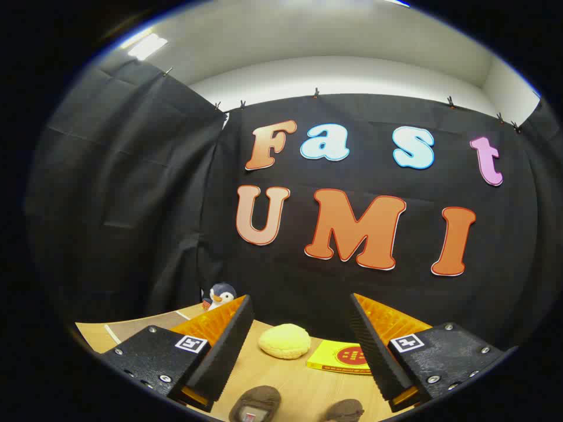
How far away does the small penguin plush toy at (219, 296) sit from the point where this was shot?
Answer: I'd estimate 610 mm.
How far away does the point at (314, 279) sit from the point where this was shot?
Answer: I'd estimate 743 mm.
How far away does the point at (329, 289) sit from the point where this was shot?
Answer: I'd estimate 701 mm.
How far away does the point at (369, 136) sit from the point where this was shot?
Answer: I'd estimate 752 mm.
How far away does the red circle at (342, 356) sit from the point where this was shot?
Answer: I'd estimate 410 mm.
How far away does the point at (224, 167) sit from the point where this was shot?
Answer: I'd estimate 1145 mm.
